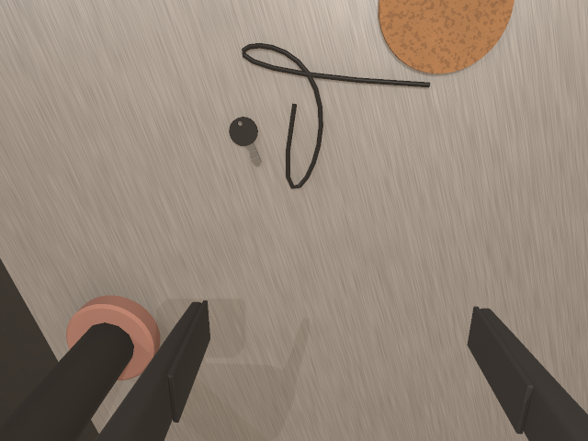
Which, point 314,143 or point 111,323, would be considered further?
point 111,323

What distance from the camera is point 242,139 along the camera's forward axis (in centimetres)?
35.8

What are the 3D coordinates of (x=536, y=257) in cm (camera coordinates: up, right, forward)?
(-3.4, 21.9, 37.9)

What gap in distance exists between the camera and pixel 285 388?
0.444 metres

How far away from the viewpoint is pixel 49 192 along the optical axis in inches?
15.33

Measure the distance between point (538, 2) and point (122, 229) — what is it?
39.4cm

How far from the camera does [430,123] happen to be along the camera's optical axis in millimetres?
347

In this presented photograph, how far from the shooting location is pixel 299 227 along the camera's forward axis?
0.384m

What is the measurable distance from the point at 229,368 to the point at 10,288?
1480 mm

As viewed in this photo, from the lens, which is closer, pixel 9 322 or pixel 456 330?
pixel 456 330

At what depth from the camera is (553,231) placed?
370 millimetres

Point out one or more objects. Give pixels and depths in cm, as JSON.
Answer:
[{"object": "key", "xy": [245, 136], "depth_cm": 35.7}, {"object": "coaster", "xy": [443, 31], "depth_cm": 32.0}]

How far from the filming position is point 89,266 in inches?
16.22

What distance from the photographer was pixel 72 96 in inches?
14.13

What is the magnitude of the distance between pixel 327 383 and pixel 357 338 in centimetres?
6.3

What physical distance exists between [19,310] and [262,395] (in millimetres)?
1512

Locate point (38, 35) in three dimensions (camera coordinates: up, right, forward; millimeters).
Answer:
(152, -210, 345)

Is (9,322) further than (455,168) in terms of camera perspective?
Yes
